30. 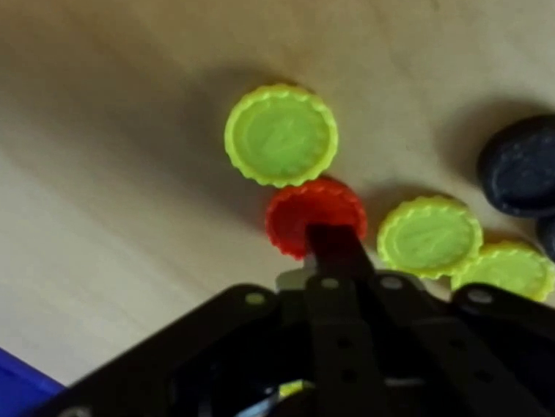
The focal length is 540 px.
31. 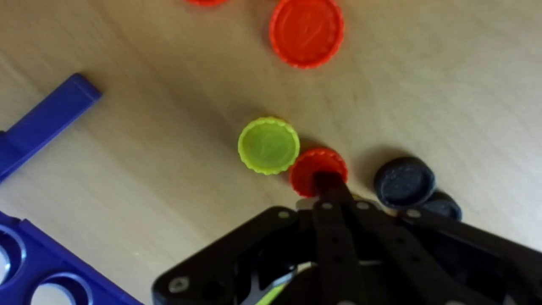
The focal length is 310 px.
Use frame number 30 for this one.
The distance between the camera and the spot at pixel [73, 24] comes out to 13.7 cm.
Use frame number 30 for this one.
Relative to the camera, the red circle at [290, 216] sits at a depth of 16.9 cm.
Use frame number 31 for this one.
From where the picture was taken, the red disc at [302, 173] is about 16.6 cm away.
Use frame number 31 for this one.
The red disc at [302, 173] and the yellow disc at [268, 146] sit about 2.4 cm from each other.
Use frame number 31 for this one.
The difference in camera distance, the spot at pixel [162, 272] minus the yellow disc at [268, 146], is 5.7 cm.
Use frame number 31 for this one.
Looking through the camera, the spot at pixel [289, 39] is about 13.3 cm away.
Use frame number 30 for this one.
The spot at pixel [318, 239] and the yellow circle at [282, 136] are 3.2 cm apart.
